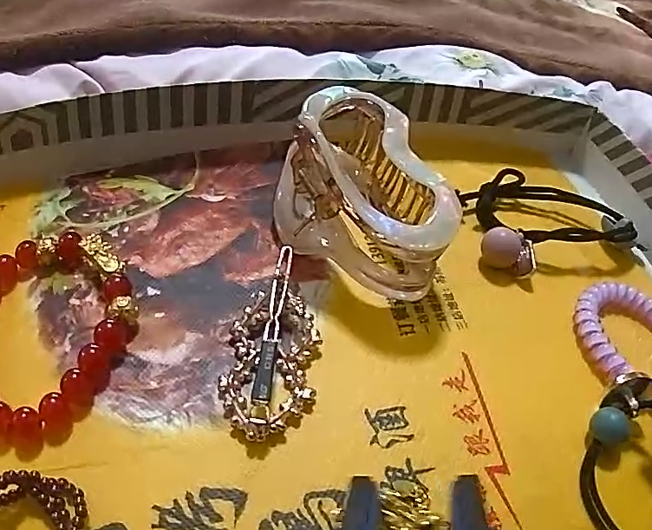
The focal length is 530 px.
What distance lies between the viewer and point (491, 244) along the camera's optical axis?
0.625 ft

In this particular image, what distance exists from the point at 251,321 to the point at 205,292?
0.80 inches

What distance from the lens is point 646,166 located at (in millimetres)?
220

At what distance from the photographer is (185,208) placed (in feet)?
0.66

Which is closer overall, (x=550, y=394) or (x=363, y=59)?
(x=550, y=394)

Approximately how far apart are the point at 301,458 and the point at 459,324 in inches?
2.82

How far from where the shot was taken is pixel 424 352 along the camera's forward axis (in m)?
0.16

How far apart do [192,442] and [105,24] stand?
44.4 cm

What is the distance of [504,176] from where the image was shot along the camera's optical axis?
0.23 metres

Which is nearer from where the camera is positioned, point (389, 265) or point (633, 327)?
point (389, 265)

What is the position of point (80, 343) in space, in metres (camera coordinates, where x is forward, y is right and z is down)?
(0.154, -0.078, 0.022)

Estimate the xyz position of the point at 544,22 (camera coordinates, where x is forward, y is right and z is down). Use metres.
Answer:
(0.688, 0.303, -0.374)

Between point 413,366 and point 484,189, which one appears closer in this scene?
point 413,366

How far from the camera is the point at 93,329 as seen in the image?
158 mm

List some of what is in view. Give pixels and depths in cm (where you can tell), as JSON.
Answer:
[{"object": "black hair tie", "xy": [643, 510]}, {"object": "yellow tray", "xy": [251, 111], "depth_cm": 22.5}]

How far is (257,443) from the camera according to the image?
0.449 feet

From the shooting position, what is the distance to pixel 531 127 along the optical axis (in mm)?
256
